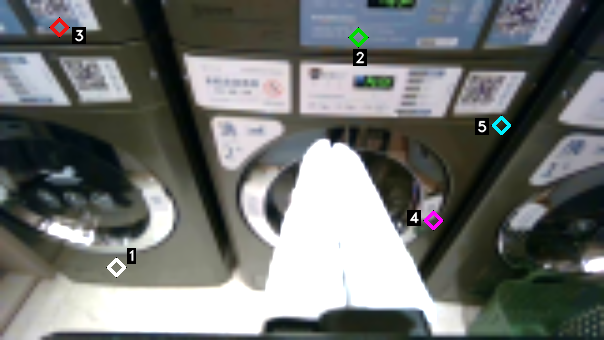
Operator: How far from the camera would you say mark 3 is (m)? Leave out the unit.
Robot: 0.503
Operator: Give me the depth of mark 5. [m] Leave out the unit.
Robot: 0.633
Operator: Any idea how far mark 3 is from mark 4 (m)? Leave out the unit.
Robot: 0.923
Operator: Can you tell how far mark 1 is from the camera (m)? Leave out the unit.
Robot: 1.129
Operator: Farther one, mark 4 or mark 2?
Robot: mark 4
